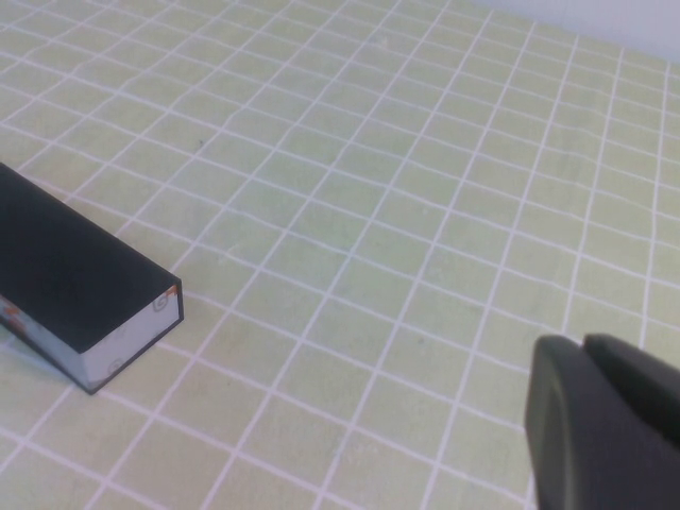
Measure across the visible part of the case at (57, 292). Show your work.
Real span ≈ 7.8 cm
Edges: (26, 340), (100, 228)
Apparent span = √((100 − 26)² + (340 − 228)²) = 134 px
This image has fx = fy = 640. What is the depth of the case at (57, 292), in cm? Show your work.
Distance = focal length × real span ÷ apparent span = 640 × 7.8 ÷ 134 = 37.3 cm
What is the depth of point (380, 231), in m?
0.479
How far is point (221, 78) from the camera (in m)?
0.618
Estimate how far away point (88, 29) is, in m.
0.663
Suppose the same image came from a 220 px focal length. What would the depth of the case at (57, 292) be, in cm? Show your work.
Distance = focal length × real span ÷ apparent span = 220 × 7.8 ÷ 134 = 12.8 cm
